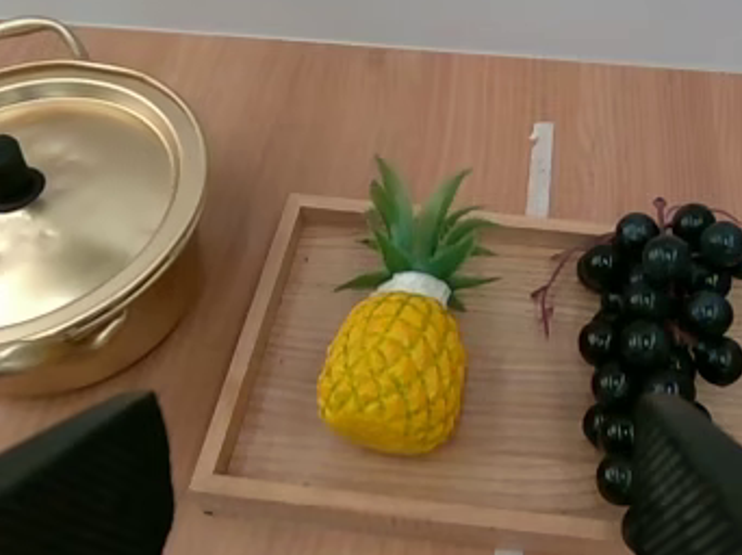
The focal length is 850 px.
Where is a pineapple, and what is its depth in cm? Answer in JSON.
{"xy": [391, 382], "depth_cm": 33.3}
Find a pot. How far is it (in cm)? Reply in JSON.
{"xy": [1, 241], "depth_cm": 35.9}
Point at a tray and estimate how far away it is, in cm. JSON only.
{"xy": [513, 484], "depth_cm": 36.4}
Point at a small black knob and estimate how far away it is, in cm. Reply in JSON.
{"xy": [9, 183], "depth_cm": 36.3}
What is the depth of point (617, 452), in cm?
33.8
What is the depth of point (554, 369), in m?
0.399
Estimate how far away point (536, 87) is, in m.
0.533
